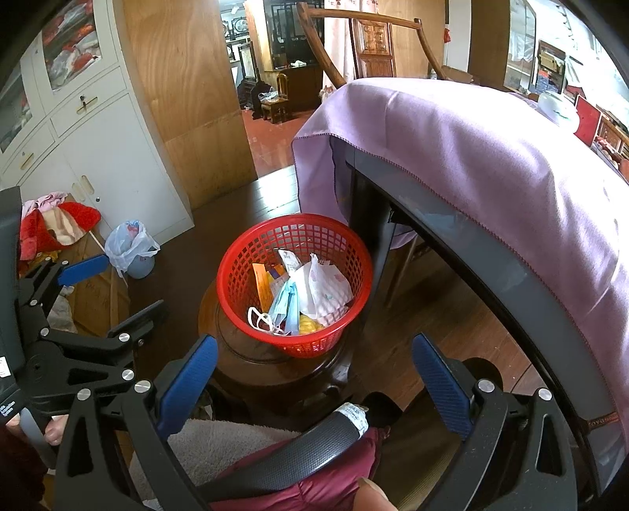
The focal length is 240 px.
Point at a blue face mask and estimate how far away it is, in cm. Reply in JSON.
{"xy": [285, 307], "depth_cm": 30.8}
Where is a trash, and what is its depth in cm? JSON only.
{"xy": [129, 242], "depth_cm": 90.0}
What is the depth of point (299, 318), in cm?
31.2
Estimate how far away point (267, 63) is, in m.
2.39
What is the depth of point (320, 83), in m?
2.48
